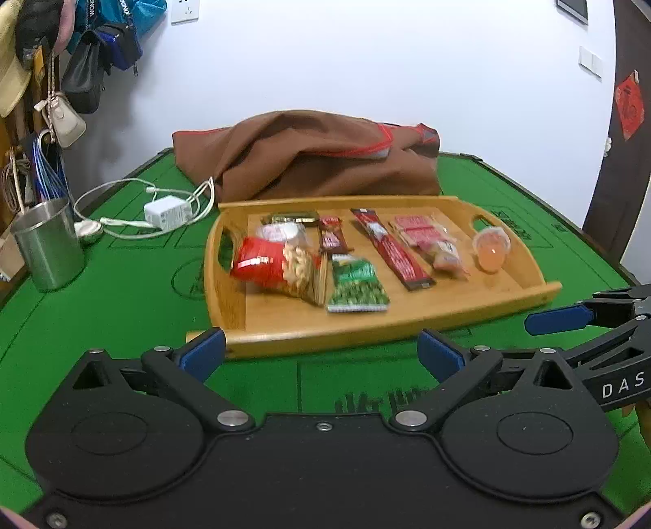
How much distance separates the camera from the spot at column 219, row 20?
0.626 meters
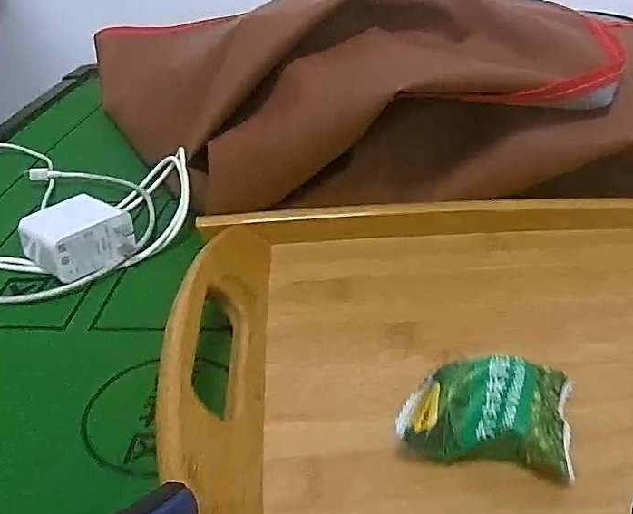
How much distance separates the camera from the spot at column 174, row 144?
0.495 meters
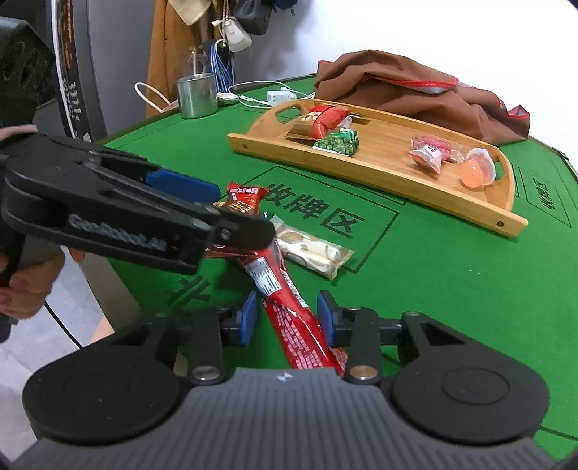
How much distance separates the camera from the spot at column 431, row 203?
0.247 meters
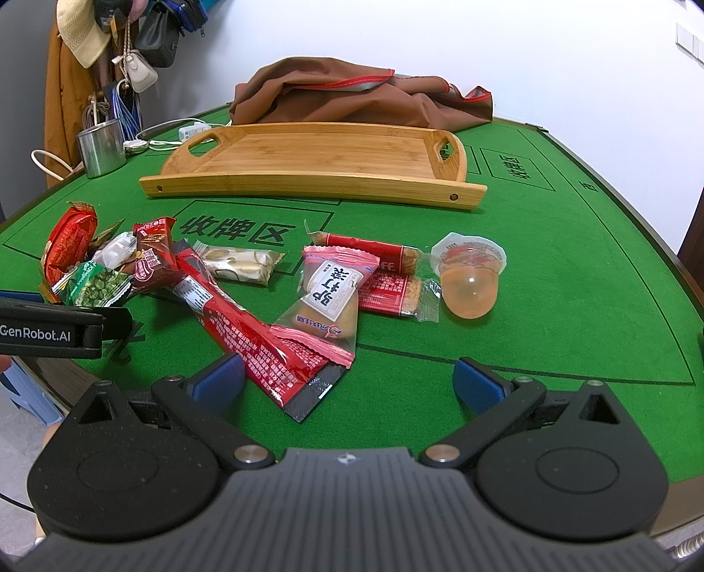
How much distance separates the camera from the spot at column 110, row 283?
0.185 meters
